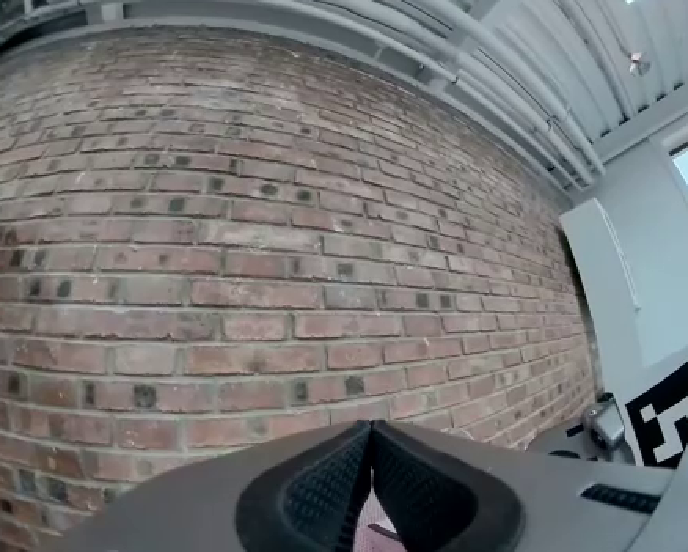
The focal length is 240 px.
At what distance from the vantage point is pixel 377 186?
0.645 meters

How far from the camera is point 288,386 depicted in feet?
1.246

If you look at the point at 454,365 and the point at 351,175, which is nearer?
the point at 454,365

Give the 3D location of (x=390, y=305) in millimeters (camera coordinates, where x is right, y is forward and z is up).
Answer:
(103, 514, -66)

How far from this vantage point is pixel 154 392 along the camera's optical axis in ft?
0.985

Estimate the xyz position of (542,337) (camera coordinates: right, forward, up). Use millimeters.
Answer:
(780, 725, -226)

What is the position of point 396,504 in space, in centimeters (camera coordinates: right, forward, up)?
(1.9, 6.7, -8.9)

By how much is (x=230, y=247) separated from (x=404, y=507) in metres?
0.464

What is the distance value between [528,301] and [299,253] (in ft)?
2.819

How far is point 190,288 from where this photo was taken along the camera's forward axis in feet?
1.255

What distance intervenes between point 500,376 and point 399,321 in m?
0.388

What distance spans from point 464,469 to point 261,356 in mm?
386

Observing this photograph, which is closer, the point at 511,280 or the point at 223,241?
the point at 223,241

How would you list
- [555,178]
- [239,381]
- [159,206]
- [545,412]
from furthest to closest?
[555,178] > [545,412] > [159,206] > [239,381]

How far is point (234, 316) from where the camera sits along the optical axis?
39.2 centimetres

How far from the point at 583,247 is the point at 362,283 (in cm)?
143.5

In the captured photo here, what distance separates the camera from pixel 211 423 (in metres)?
0.314

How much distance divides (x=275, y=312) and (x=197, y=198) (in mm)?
286

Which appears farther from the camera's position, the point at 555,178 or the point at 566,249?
the point at 555,178

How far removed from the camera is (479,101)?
1.121 m

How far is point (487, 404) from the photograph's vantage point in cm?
51.5

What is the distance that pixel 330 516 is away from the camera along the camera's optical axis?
0.059 m

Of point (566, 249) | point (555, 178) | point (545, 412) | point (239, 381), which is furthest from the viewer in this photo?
point (555, 178)
